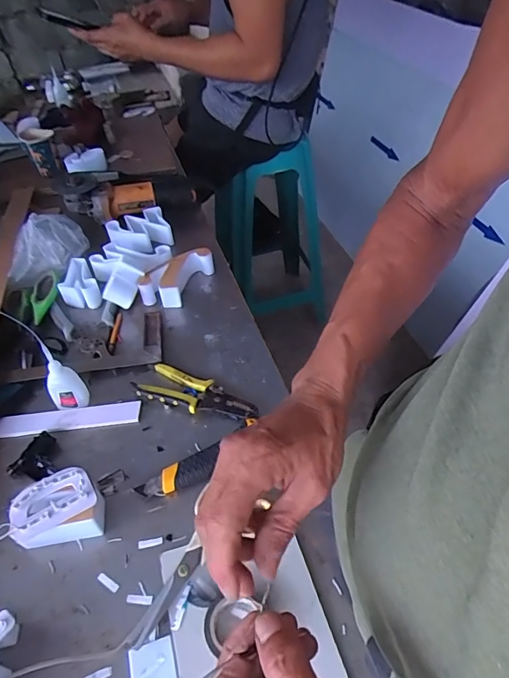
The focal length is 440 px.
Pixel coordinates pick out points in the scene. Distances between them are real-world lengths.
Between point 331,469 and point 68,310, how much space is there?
58.1 centimetres

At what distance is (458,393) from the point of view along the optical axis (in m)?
0.27

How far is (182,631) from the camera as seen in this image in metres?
0.41

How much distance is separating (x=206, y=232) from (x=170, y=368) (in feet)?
1.75

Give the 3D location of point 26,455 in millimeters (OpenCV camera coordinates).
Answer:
(-277, 141, 536)

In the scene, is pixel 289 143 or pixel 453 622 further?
pixel 289 143

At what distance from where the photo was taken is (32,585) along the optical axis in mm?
449

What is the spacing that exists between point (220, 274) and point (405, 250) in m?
0.45

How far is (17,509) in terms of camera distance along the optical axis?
453 millimetres

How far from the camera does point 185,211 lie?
3.218 feet

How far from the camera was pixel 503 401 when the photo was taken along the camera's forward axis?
0.797ft

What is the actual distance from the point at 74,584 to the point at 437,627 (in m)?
0.36

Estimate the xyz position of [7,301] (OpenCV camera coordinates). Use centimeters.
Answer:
(-41.6, -6.3, 74.6)

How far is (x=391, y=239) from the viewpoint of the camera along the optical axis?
380 millimetres

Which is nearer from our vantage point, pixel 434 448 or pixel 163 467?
pixel 434 448

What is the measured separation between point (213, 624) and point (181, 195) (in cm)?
80.8

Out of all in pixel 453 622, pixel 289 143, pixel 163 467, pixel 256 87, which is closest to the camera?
pixel 453 622

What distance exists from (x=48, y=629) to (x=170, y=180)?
2.733ft

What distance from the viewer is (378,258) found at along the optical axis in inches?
14.82

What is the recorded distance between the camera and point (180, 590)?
43.1 centimetres

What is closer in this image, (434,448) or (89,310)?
(434,448)

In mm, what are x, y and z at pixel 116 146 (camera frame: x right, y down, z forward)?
(-343, -478, 1098)

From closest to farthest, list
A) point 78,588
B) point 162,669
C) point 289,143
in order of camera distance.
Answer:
point 162,669, point 78,588, point 289,143
